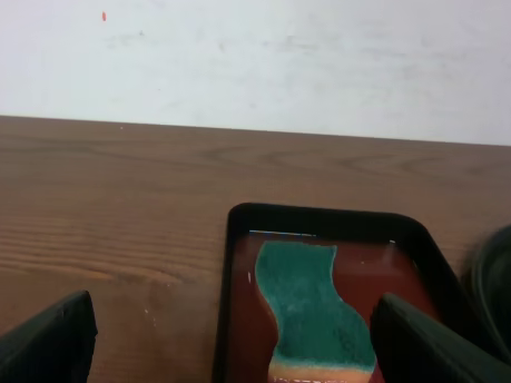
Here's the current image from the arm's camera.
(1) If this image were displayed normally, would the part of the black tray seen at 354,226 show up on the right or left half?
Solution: right
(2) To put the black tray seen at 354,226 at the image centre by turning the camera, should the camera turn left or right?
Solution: right
